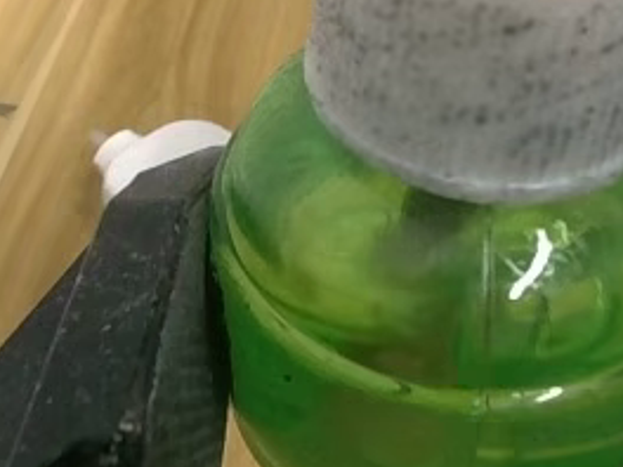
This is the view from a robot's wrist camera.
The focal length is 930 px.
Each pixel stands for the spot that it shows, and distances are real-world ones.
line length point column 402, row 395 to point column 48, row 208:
33.1 cm
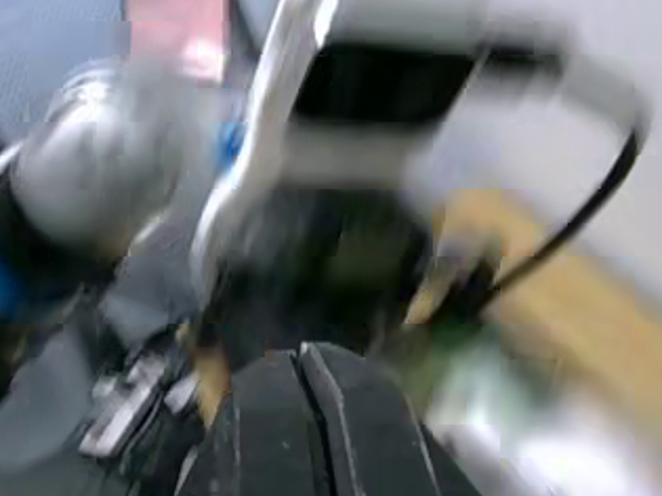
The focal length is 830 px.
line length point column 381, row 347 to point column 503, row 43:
9.2 cm
